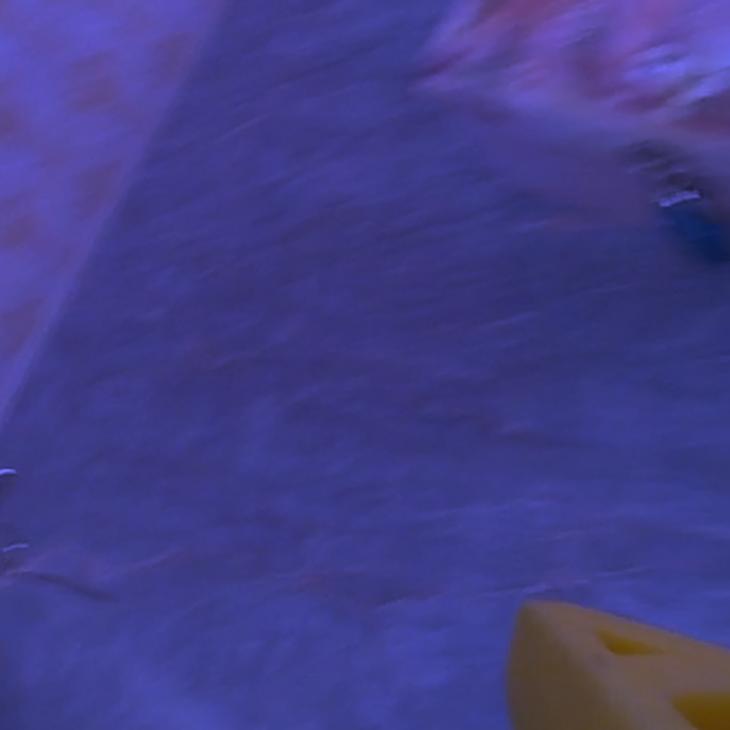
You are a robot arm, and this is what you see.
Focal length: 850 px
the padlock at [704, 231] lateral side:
right
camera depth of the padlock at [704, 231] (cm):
31.6
